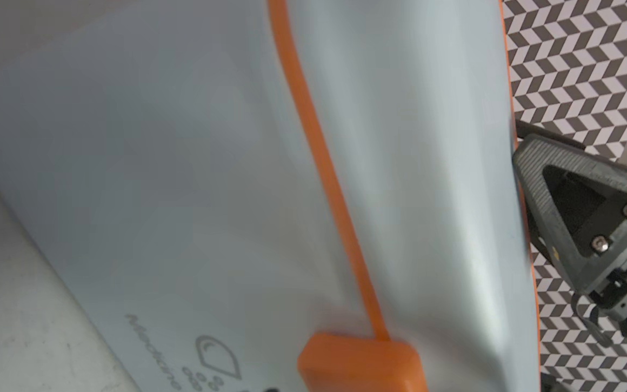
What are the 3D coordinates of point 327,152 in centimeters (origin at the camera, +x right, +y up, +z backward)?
(0.4, 0.8, -7.5)

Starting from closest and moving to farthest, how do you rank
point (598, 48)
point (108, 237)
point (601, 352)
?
point (108, 237) < point (598, 48) < point (601, 352)

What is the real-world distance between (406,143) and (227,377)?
114 mm

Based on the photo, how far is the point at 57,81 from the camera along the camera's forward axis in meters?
0.114

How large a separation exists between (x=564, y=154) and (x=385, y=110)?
0.133 m

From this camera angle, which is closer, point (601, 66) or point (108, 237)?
point (108, 237)

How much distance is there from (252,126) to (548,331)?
2.597 ft

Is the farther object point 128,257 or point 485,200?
point 128,257

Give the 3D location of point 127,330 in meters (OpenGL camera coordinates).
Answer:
(-0.069, -0.048, -0.159)

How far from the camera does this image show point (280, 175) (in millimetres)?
86

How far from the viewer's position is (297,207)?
0.090 meters

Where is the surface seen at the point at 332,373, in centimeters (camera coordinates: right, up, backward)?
(0.6, -4.3, -9.7)

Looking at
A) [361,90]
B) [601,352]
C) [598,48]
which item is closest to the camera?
[361,90]

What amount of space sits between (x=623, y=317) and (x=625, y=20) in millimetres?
545

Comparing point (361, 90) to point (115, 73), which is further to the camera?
point (115, 73)

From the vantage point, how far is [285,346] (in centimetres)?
11.8

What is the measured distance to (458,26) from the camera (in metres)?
0.062

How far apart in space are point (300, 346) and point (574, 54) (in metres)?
0.642

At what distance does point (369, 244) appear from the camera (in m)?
0.084

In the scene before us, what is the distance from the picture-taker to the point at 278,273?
105 millimetres

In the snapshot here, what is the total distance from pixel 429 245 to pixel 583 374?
817 mm

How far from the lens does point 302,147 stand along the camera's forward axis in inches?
3.04

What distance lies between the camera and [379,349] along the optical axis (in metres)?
0.094
